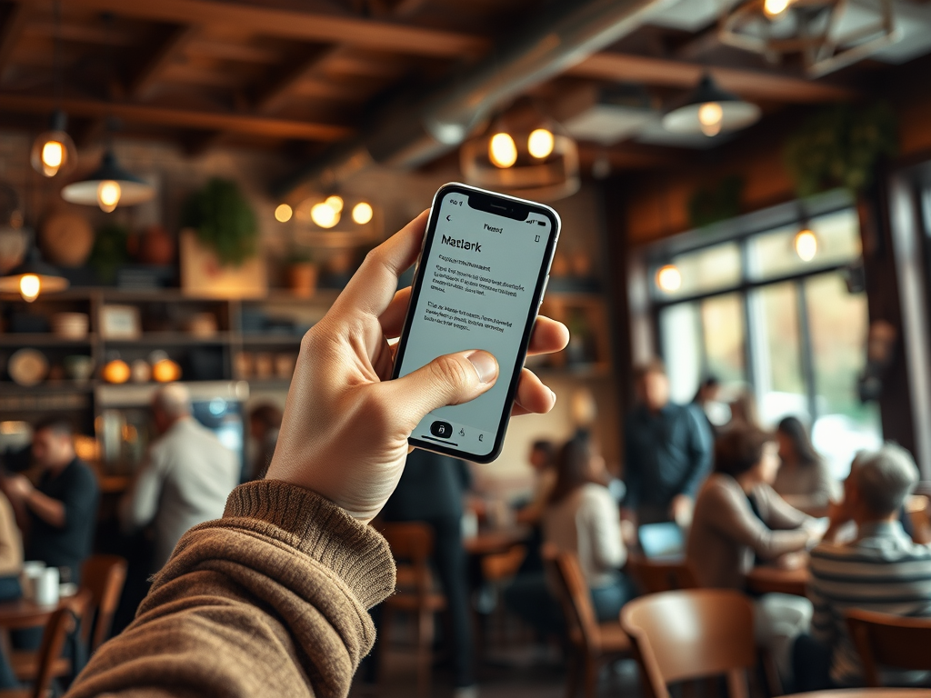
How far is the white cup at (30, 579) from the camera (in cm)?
358.4
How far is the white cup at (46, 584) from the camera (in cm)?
354.5
